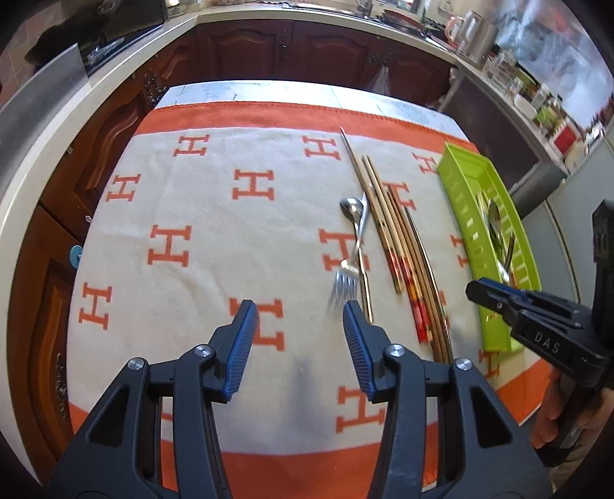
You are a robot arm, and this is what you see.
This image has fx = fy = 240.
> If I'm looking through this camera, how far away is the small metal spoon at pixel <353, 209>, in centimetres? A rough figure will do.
25 cm
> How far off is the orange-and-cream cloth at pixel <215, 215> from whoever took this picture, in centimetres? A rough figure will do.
23 cm
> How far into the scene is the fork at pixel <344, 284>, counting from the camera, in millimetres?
214 mm
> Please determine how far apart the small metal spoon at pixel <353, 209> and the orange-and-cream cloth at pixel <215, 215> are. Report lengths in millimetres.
146 mm
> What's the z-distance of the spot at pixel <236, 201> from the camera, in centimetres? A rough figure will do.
24 cm
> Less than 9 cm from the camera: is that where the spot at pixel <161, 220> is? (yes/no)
no
